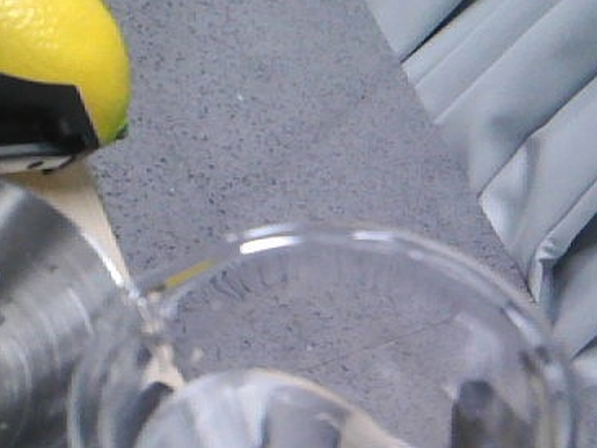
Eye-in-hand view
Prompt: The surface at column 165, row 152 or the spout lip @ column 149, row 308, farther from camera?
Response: the surface at column 165, row 152

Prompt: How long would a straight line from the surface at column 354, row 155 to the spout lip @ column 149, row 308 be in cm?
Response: 39.7 centimetres

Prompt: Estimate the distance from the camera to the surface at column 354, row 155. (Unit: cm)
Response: 48.2 centimetres

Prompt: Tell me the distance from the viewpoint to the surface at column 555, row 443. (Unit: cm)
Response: 8.2 centimetres

